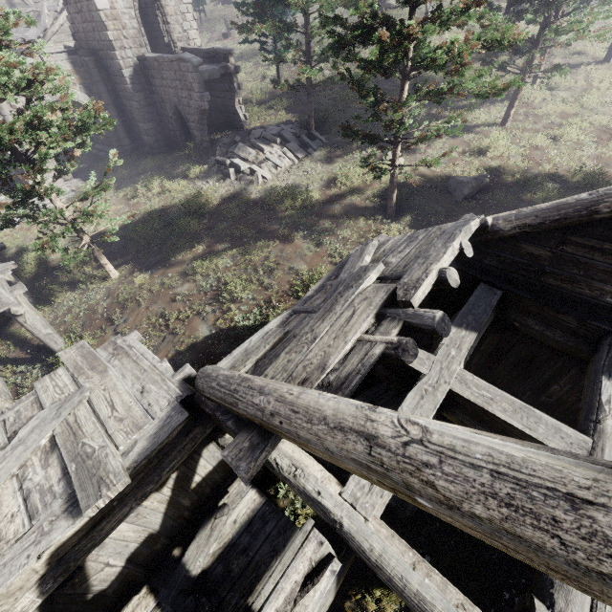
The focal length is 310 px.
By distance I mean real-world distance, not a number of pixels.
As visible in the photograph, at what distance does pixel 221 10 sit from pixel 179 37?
4768 centimetres

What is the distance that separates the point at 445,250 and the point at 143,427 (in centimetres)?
477

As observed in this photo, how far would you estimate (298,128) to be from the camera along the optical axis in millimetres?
18297

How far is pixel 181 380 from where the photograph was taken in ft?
15.5

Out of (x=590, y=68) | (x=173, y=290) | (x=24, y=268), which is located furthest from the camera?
(x=590, y=68)

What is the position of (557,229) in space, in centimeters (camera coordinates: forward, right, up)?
(462, 379, 115)

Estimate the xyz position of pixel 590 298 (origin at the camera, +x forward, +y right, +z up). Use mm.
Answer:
(4793, 4456, 112)

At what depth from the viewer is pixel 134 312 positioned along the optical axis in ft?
38.1

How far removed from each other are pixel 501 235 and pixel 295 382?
13.6 feet

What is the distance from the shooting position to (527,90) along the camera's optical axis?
18453 mm

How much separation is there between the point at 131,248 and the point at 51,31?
2214 cm

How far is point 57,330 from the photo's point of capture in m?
12.3

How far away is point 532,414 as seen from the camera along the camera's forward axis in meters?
3.80

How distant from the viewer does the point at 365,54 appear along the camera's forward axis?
25.8 m

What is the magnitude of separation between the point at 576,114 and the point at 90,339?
26595mm

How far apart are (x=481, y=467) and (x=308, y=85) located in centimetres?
1998

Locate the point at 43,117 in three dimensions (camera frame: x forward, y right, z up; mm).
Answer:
(8750, -7506, 5400)

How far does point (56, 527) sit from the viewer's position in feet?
11.0

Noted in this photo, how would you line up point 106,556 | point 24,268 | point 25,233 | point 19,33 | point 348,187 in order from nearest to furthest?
1. point 106,556
2. point 348,187
3. point 24,268
4. point 25,233
5. point 19,33

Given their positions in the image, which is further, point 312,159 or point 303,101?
point 303,101

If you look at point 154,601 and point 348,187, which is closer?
point 154,601

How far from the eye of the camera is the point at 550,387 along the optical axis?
247 inches

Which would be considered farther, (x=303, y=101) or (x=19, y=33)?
(x=19, y=33)
